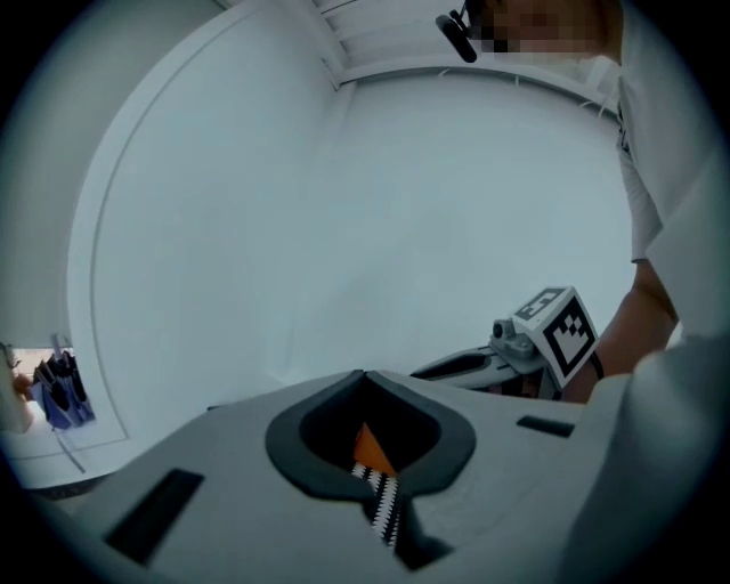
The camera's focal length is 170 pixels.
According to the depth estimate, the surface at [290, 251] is 40.3in from the camera.
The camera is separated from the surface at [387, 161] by 33.8in.
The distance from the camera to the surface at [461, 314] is 28.1in.
